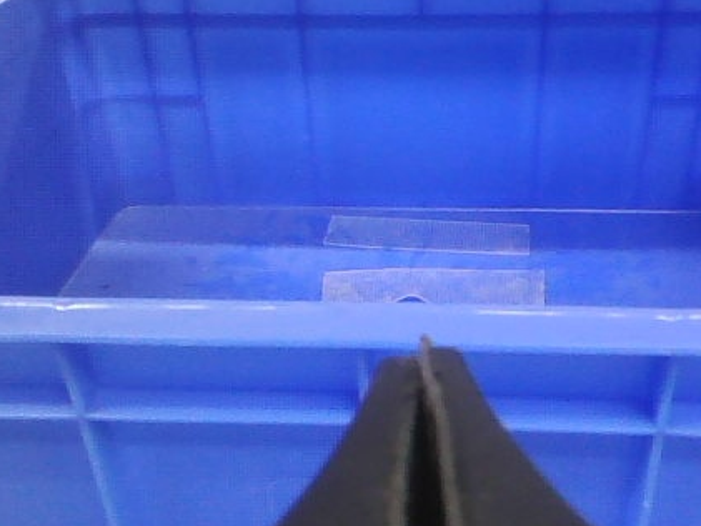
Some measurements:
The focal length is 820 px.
What depth does the camera see the spot at pixel [230, 4] at?
a. 33.3 inches
b. 18.2 inches
Answer: b
What depth does the camera see the spot at pixel [685, 355] at?
a. 12.5 inches
b. 22.7 inches
c. 6.9 inches
d. 41.3 inches
Answer: c
What depth does the camera see the spot at pixel [323, 94] at?
a. 29.4 inches
b. 19.2 inches
Answer: b
